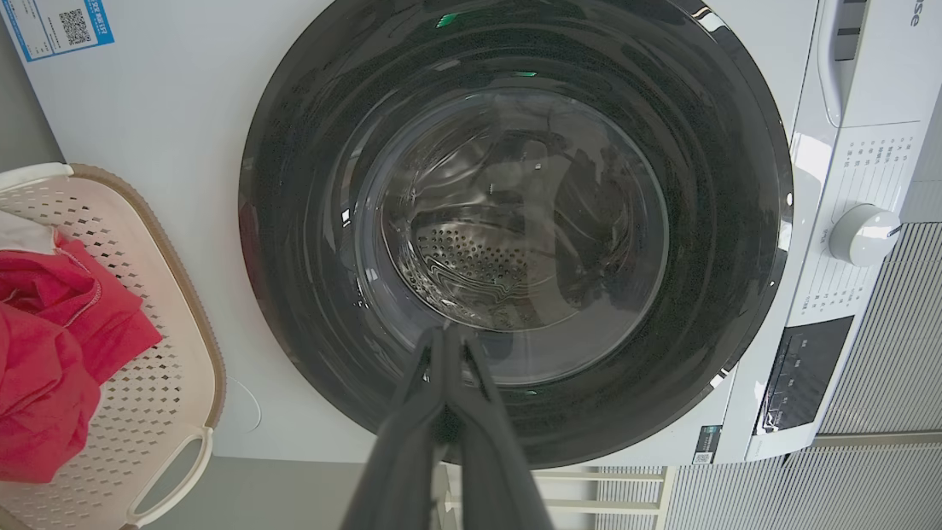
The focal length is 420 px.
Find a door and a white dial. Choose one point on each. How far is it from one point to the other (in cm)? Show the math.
Door: at (508, 212), depth ~ 40.4 cm
White dial: at (863, 235), depth ~ 33.3 cm
Difference across the image ~ 29.0 cm
Depth difference = 40.4 - 33.3 = 7.1 cm
Straight-line distance = sqrt(difference across the image**2 + depth difference**2) = sqrt(29.0**2 + 7.1**2) = 29.9 cm
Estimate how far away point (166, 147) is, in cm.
37.4
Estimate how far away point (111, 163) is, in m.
0.39
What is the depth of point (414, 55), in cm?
30.2
